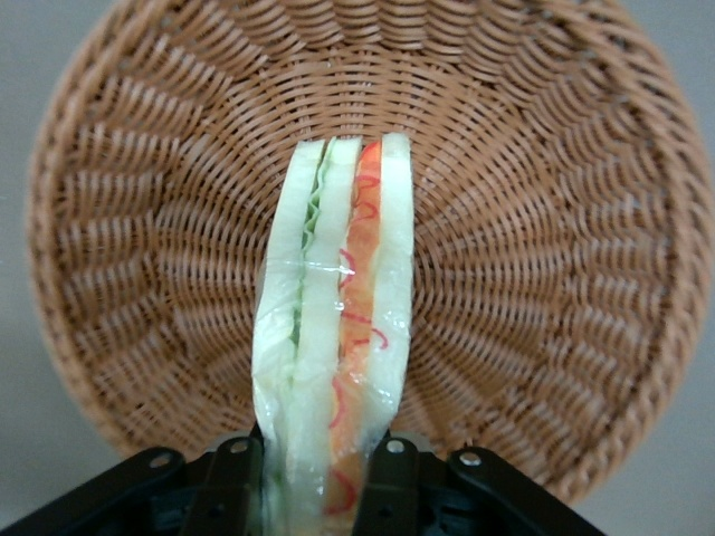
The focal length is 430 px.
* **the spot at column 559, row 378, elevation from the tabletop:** 3cm
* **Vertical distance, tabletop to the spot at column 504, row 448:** 3cm
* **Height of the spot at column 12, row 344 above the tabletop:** 0cm
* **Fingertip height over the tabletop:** 9cm
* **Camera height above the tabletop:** 23cm
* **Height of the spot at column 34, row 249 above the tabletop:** 5cm
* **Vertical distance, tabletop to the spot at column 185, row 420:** 3cm
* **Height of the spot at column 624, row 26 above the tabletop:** 6cm
